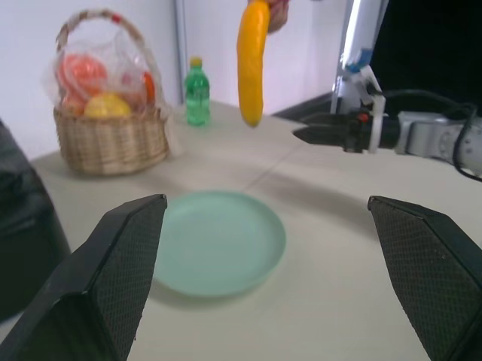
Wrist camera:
(1) Next: overall length of the green bottle seen at (196, 83). No need to be exact.
Solution: Physically, the green bottle seen at (196, 83) is about 16 cm in length.
(2) Tell me if the green bottle seen at (196, 83) would slide into a 3 cm opening without touching the sides.
Solution: no
(3) what depth is the plate seen at (223, 242) at
No need to be exact.
Solution: The distance from the camera to the plate seen at (223, 242) is 40 cm.
(4) Calculate the distance from the green bottle seen at (196, 83) to the plate seen at (223, 242). No need to be exact.
Solution: As the crow flies, the green bottle seen at (196, 83) to the plate seen at (223, 242) is 43 cm.
(5) How far off is the green bottle seen at (196, 83) from whoever took this picture? No need to be exact.
Solution: Along the camera's viewing axis, the green bottle seen at (196, 83) is 68 cm out.
